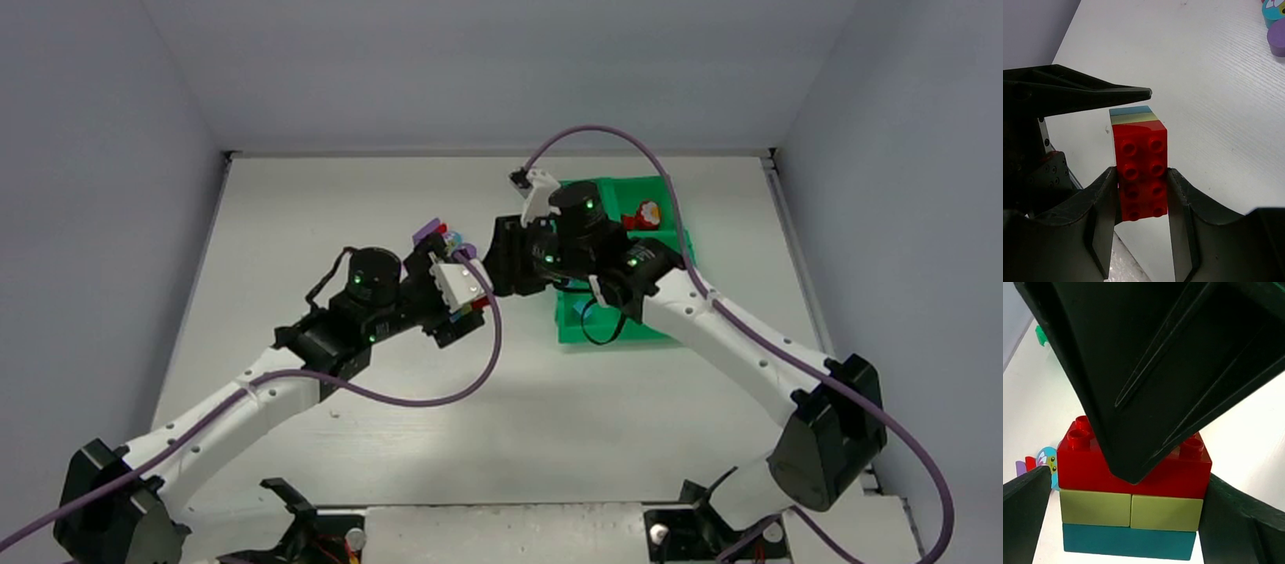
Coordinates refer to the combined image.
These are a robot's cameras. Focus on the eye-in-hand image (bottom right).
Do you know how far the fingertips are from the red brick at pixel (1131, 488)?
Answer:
Approx. 0.035 m.
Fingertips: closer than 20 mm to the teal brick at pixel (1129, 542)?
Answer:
No.
